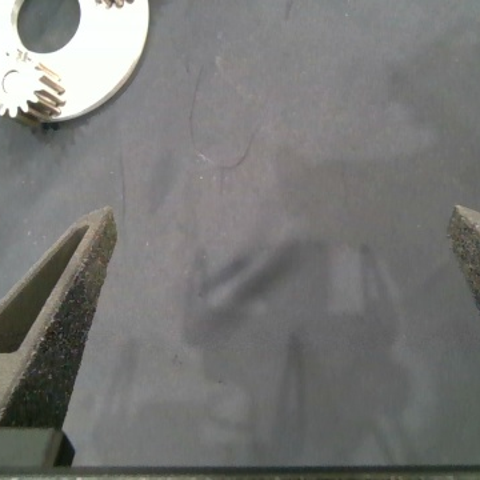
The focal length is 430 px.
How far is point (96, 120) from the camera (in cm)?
29.2
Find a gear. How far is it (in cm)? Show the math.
Location: (24, 98)
Edges: (15, 118), (43, 65)
Size in the image = √((43 − 15)² + (118 − 65)²) = 60 px
True size ≈ 3.9 cm
Distance = focal length × true size / size in the image = 430 × 3.9 / 60 = 27.9 cm
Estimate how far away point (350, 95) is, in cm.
27.2
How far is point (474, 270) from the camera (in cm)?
11.2
